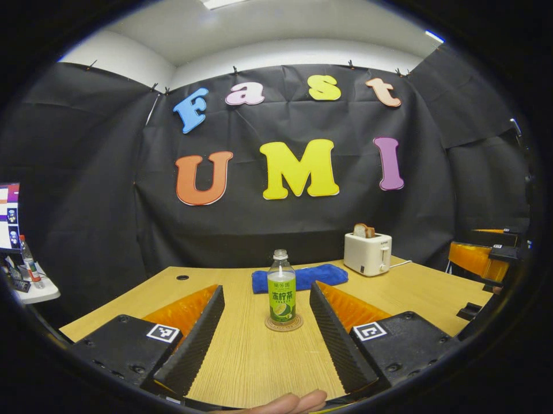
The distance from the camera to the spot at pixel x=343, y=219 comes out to 29.4 inches.
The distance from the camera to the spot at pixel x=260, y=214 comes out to 29.5 inches.
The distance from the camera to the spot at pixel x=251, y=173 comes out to 30.3 inches.
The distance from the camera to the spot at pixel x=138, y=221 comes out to 28.2 inches.
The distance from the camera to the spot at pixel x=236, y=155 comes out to 30.9 inches.
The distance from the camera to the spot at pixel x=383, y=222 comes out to 29.8 inches.
